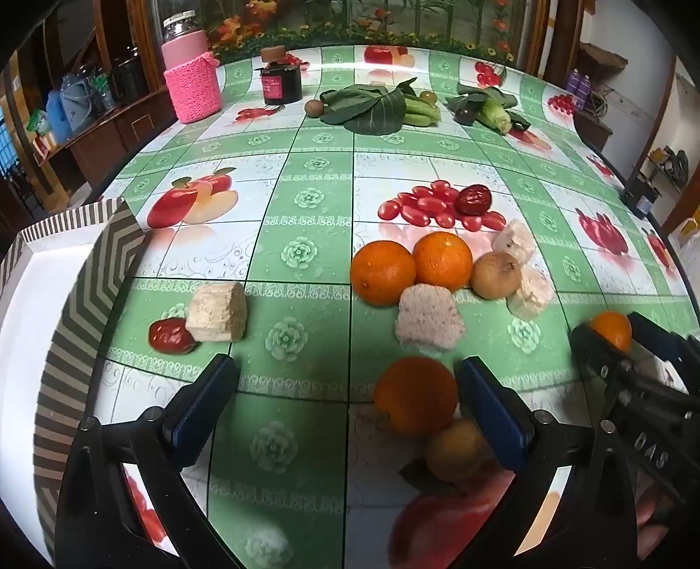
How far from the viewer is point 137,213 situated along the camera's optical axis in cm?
18.4

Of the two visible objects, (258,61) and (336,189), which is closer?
(336,189)

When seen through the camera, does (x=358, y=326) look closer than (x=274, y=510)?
No

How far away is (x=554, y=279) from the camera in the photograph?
144 mm

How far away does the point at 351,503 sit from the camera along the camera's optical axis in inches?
3.18

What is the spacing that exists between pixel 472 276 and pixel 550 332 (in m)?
0.063

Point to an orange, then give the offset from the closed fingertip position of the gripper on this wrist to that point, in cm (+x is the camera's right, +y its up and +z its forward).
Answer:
[414,394], offset (2.5, -0.5, -4.0)

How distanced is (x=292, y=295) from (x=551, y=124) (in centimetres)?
59.3

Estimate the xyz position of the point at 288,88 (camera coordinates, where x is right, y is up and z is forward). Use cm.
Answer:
(-8.0, 27.2, 29.3)

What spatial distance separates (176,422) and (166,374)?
0.063 m

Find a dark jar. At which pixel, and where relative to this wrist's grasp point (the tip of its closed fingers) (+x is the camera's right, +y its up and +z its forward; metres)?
(282, 83), offset (-0.087, 0.309, 0.153)

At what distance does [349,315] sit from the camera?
13.2cm

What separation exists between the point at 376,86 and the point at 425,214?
0.692 ft

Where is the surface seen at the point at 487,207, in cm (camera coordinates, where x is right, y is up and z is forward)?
(9.9, 5.6, 16.6)

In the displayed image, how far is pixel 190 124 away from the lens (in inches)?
11.96

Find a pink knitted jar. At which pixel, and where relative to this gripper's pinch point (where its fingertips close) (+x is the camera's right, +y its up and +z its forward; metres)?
[193,88], offset (-0.218, 0.316, 0.128)

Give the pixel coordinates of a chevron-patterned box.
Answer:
(94,280)

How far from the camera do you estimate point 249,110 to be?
0.306 m

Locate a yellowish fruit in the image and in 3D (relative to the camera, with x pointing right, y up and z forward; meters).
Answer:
[460,451], at (0.041, -0.060, 0.078)

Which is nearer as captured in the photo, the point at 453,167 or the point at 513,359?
the point at 513,359

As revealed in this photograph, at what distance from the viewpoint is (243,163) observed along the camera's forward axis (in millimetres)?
214

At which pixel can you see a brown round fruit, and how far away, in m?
[497,275], 0.119 m

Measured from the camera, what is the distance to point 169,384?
4.21 inches
